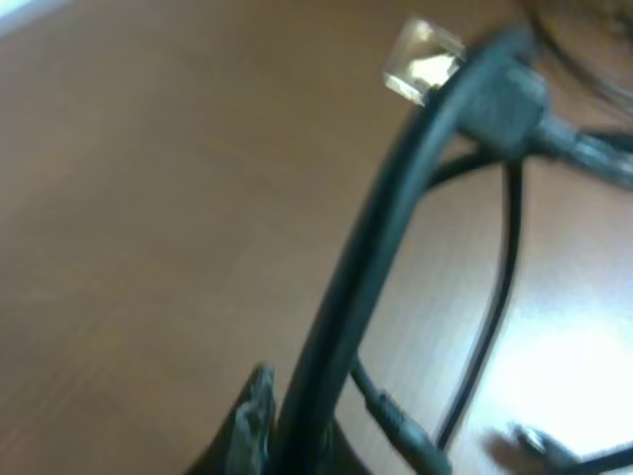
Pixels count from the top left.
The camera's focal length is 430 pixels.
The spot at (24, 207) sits 9.6 in from the camera.
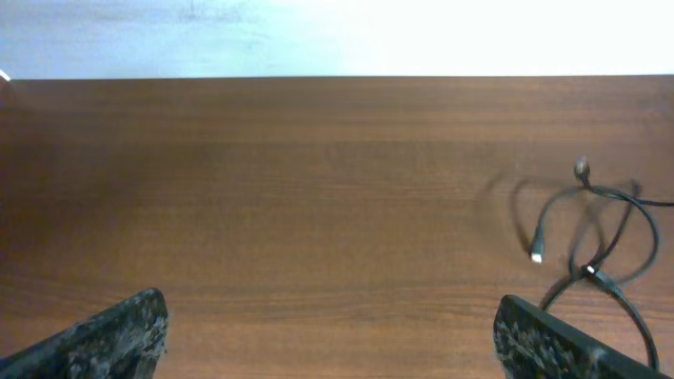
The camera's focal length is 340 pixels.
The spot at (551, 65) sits 23.6 in from the camera.
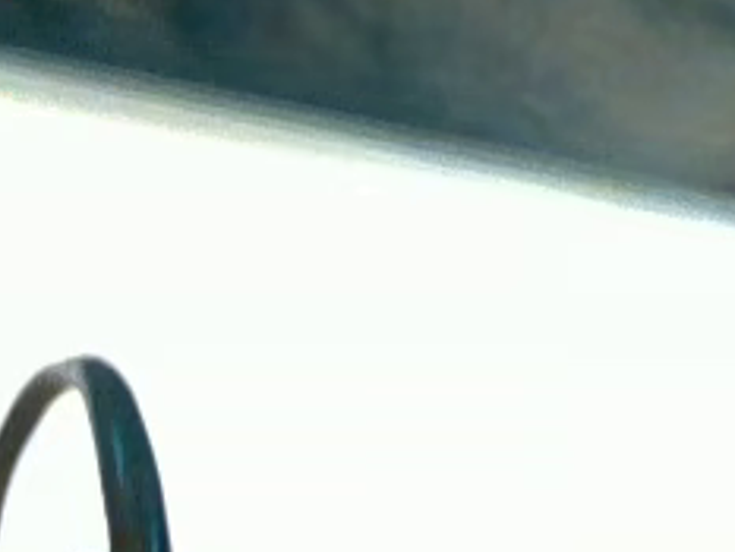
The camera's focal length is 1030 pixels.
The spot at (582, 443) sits 22.9 in from the camera.
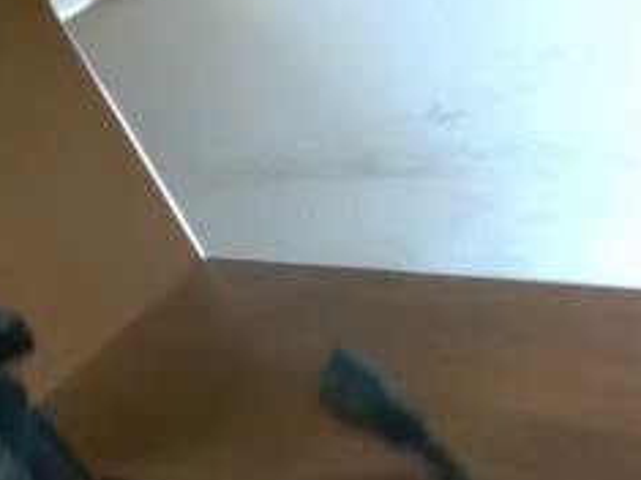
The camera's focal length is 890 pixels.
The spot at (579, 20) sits 24.2 in from the camera.
